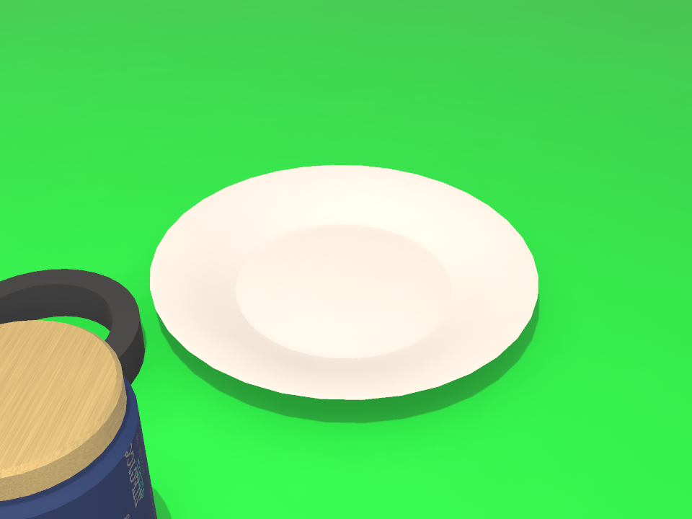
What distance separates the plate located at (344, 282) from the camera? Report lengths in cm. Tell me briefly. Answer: Around 54.4 cm.
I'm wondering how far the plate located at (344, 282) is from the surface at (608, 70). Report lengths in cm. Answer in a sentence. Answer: It comes to 40.9 cm.
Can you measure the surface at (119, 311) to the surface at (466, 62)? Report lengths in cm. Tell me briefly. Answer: Roughly 46.3 cm in a straight line.
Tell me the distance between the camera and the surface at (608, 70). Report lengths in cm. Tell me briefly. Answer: Close to 81.4 cm.
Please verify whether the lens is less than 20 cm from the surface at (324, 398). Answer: no
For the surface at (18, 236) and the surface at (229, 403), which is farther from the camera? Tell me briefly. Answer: Probably the surface at (18, 236).
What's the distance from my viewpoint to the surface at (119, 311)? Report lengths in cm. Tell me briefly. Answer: 48.6 cm or so.
